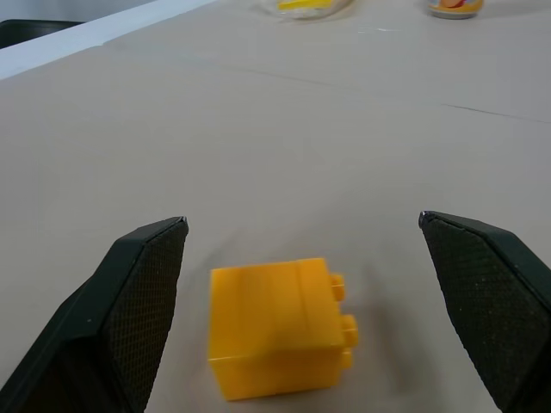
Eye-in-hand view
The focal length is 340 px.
Ranking the yellow-orange cube at [279, 326] and point [470, 241] by distance from the camera, which comes out farther?
Answer:
the yellow-orange cube at [279, 326]
How far is point [397, 371] from me, looking through this camera in mm?
Answer:
114 millimetres
Tell which is farther away: point [252, 250] or point [268, 382].
Answer:
point [252, 250]
